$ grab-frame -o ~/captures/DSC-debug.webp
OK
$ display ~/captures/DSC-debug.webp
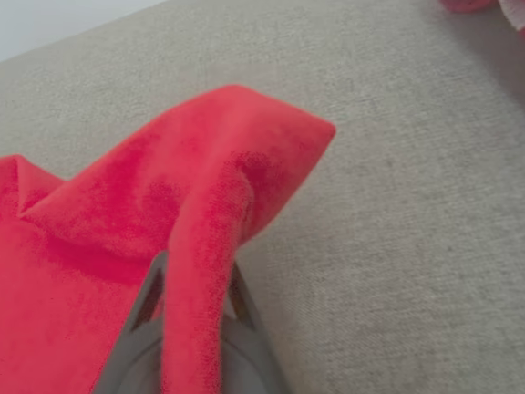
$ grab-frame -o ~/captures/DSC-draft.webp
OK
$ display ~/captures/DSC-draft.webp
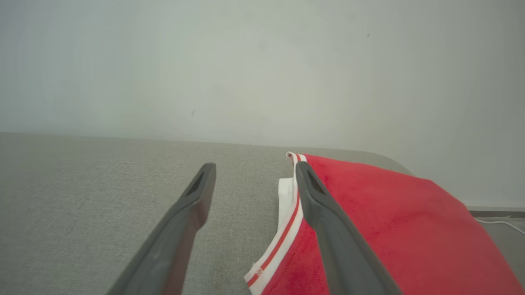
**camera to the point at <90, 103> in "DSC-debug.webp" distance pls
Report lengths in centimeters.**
23.1

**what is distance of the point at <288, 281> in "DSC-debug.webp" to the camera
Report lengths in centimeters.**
14.2

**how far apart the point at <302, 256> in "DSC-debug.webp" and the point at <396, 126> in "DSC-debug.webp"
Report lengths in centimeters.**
6.4

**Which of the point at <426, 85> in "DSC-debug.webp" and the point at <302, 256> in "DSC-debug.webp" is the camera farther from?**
point at <426, 85> in "DSC-debug.webp"

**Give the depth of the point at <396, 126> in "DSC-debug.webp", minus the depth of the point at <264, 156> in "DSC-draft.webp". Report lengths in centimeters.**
-15.8

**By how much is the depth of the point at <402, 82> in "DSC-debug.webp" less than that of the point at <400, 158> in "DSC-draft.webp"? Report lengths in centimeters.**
28.4

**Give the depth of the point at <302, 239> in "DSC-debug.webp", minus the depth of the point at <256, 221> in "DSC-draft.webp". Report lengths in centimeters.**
-6.6

